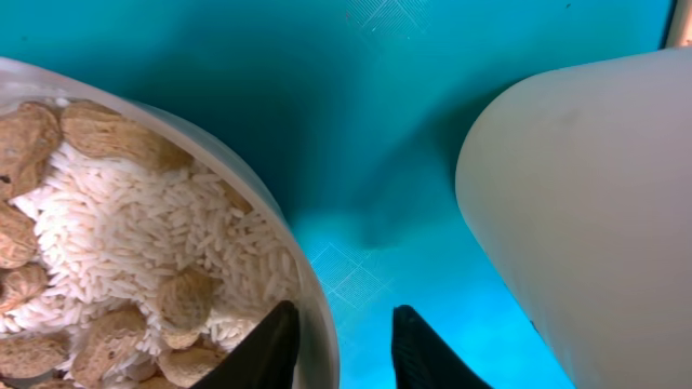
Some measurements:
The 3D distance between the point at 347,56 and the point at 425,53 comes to 2.2 centimeters.
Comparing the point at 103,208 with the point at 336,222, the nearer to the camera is the point at 103,208.
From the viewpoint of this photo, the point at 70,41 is 8.7 centimeters away.
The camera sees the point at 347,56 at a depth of 9.5 centimeters.
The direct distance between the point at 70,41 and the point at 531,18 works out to 12.1 centimeters.
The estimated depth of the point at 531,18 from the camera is 9.6 centimeters.
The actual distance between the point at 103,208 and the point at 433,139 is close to 9.2 centimeters.
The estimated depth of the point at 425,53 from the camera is 9.7 centimeters.
